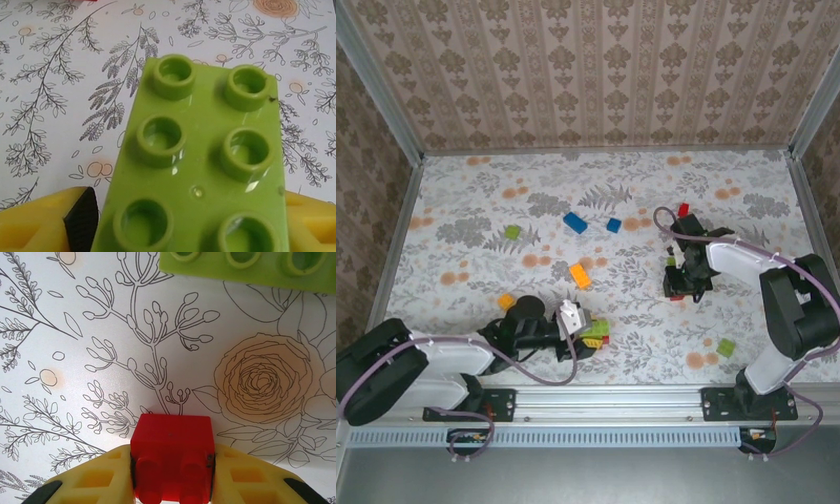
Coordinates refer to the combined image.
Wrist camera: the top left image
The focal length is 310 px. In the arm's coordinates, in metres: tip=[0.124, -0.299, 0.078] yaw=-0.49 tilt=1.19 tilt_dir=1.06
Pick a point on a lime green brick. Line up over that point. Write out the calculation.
Lime green brick: at (199, 174)
Going straight down, the gripper lands at: (171, 200)
Gap right in the picture ~ 0.004 m
Gap up in the picture ~ -0.009 m (as if seen from straight overhead; perspective puts the point's pixel above the landing spot)
Picture right, in the arm's axes = (cos(yaw), sin(yaw)) = (cos(-0.49), sin(-0.49)) = (0.882, -0.471)
Picture up, in the arm's axes = (-sin(yaw), cos(yaw)) = (0.471, 0.882)
Move = gap right * picture right + gap up * picture up = 0.004 * (0.882, -0.471) + (-0.009) * (0.471, 0.882) = (-0.001, -0.010) m
Goal = tip + move = (0.124, -0.299) + (-0.001, -0.010) = (0.123, -0.309) m
Length of the move = sqrt((-0.001)**2 + (-0.010)**2) = 0.010 m
Lined up before moving (within 0.02 m)? 0.010 < 0.02, so yes
